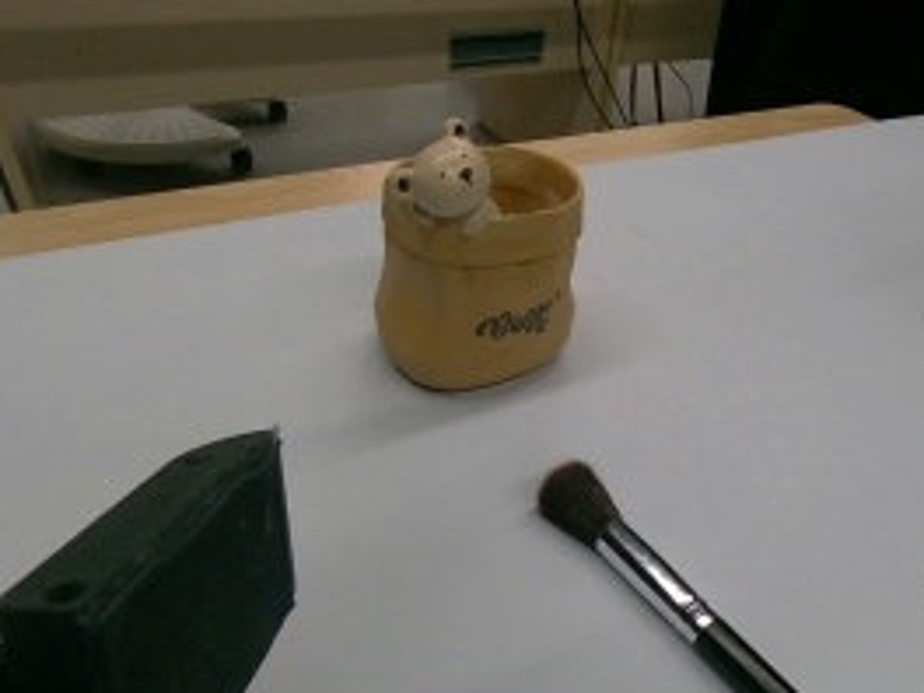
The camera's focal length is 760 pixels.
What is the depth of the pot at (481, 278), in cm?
29.4
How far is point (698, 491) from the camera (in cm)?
28.4
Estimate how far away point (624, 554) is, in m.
0.246
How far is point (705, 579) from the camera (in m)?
0.253
